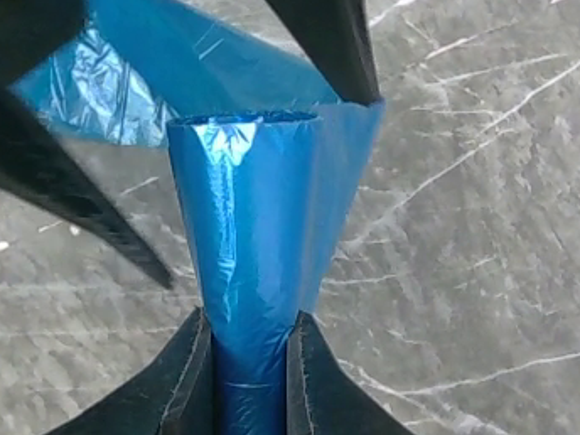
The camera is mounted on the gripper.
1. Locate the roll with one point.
(248, 204)
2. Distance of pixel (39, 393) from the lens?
approximately 404 mm
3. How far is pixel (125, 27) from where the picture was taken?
approximately 402 mm
